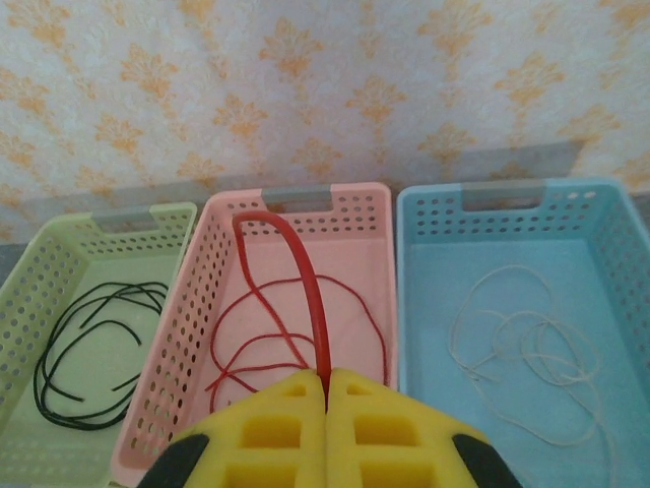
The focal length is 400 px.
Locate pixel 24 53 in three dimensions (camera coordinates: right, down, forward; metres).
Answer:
(-0.287, -0.176, 0.371)

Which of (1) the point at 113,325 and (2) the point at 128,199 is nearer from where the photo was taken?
(1) the point at 113,325

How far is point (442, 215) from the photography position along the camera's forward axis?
0.428m

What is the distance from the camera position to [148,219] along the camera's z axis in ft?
1.559

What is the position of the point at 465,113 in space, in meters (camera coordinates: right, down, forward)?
(0.138, -0.128, 0.399)

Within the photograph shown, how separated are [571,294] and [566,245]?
6.1 cm

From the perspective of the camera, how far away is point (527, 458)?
318 mm

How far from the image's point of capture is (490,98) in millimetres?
385

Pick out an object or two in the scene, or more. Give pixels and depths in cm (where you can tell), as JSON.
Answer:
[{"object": "pink basket", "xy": [203, 295], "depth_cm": 42.8}, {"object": "red cable", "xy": [311, 285]}]

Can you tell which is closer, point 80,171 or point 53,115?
point 53,115

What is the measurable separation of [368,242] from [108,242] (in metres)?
0.336

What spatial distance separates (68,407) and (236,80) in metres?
0.381

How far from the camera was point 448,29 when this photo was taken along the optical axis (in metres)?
0.337

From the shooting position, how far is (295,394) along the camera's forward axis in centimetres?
7.9

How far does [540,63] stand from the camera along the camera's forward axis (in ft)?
1.166

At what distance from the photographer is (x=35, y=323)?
457 mm

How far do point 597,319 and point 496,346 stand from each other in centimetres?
10.0

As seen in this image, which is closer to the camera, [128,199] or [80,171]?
[80,171]
